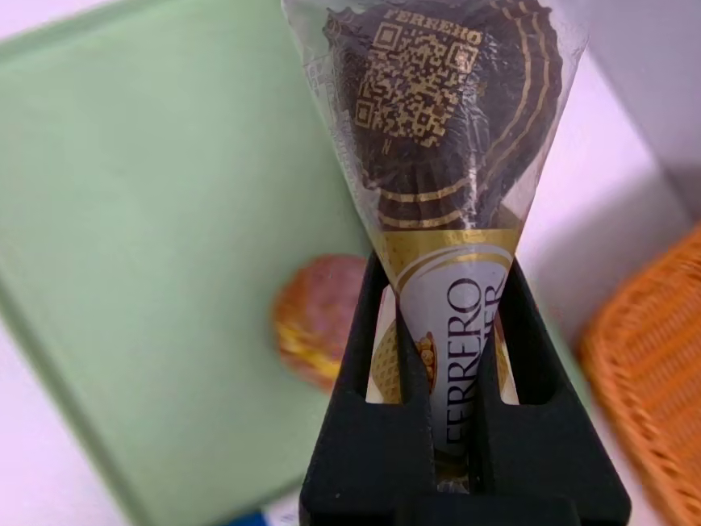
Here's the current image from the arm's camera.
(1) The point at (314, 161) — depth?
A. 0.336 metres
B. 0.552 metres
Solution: A
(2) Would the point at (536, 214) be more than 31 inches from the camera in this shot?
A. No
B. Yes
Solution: A
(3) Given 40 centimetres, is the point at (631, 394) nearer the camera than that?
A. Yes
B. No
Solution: A
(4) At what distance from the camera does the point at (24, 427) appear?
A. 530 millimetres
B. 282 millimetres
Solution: B
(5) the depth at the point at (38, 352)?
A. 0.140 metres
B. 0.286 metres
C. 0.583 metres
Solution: B
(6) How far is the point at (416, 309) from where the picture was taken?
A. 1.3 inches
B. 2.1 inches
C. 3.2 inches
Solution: C
